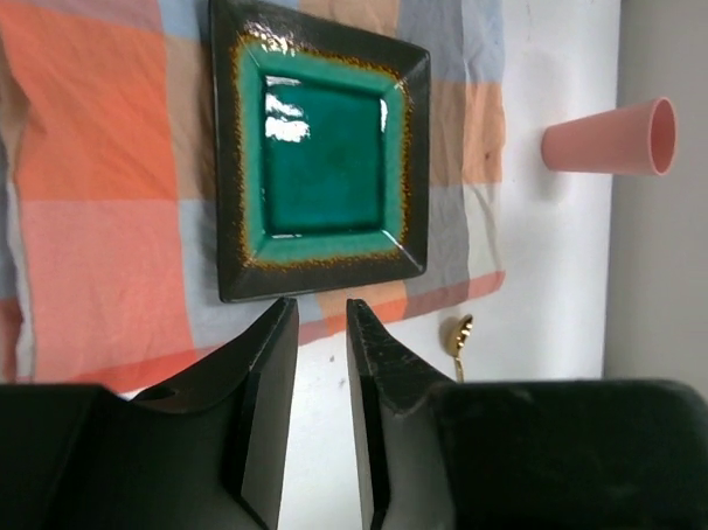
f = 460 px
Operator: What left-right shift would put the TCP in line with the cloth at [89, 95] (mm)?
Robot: Looks like 136 mm to the left.
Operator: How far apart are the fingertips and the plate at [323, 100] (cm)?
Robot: Close to 25 cm.
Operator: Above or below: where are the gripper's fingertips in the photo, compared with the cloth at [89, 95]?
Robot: The gripper's fingertips appear below the cloth at [89, 95] in the photo.
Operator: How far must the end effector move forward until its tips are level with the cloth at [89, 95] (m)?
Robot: Approx. 0.15 m.
